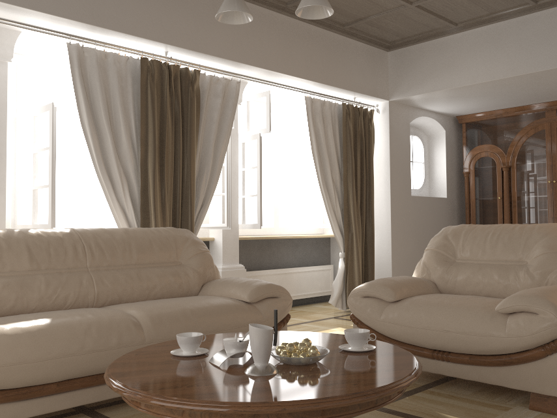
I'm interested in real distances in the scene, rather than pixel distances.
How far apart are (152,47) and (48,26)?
0.77m

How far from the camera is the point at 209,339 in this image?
2594 mm

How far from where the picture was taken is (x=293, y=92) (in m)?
6.02

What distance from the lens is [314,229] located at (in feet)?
23.0

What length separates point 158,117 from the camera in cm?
451

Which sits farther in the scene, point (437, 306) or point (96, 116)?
point (96, 116)

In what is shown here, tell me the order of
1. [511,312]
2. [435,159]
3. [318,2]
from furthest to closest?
[435,159] > [511,312] > [318,2]

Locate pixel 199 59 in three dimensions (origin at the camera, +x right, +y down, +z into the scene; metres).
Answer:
(-0.66, -1.25, 4.85)

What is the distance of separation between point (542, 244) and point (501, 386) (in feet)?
2.77

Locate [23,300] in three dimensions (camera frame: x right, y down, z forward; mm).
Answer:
(-1300, 464, 2992)

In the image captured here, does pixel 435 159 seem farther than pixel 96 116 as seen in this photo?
Yes

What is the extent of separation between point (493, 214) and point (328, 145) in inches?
97.0

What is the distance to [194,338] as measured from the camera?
2.26 metres

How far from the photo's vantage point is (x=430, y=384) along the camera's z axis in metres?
3.23

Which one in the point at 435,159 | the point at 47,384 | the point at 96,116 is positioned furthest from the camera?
the point at 435,159

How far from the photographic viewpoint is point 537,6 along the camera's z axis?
5.17 m

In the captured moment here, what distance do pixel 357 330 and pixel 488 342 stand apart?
894mm

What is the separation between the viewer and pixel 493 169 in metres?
7.04

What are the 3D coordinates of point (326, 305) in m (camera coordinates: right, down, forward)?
(0.55, 1.10, 6.58)

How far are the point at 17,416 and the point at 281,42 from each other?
12.6ft

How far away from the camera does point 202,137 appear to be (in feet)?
16.1

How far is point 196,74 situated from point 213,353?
2985 millimetres

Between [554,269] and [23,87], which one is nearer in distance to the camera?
[554,269]
